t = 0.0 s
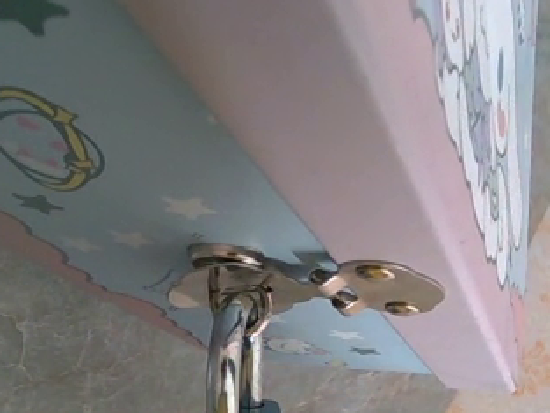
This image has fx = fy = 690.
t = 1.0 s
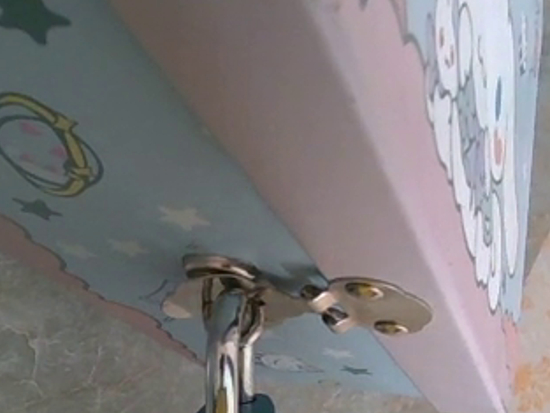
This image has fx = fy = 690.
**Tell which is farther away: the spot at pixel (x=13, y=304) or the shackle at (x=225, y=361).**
The spot at pixel (x=13, y=304).

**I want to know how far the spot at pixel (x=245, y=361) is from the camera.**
9.3 cm.

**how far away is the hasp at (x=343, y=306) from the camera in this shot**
9.9 cm.

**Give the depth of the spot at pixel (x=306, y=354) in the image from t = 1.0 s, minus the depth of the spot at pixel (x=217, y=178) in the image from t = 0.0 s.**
6.7 cm.

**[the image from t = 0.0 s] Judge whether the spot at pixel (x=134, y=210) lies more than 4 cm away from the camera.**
Yes.

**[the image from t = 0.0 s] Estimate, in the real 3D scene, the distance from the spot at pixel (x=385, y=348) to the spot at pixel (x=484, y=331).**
2.4 cm.

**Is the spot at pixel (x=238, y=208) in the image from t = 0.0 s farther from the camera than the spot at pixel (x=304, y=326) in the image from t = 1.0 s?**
No.

